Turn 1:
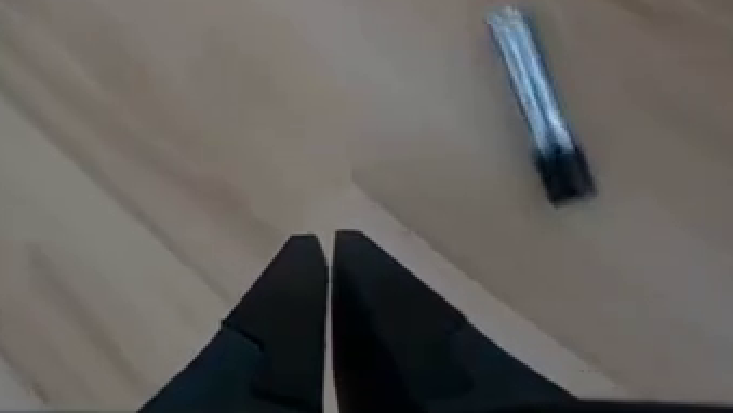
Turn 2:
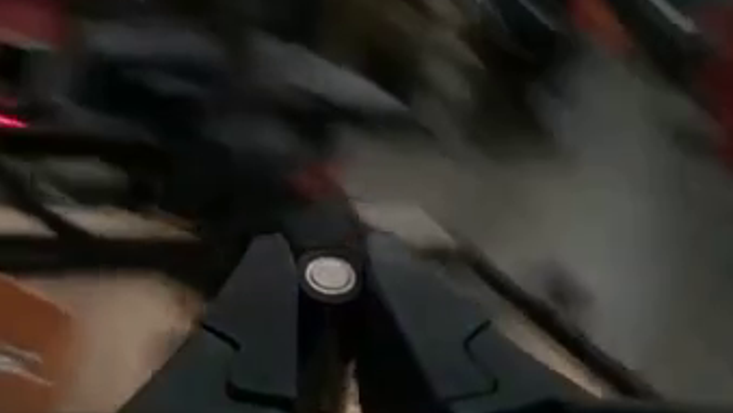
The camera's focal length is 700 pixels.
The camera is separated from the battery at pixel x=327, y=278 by 0.097 m.
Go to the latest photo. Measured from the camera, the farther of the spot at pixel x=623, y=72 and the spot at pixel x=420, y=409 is the spot at pixel x=623, y=72.
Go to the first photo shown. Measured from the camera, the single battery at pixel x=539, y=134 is 0.167 m away.
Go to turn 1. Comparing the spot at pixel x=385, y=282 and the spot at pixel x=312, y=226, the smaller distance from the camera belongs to the spot at pixel x=385, y=282.
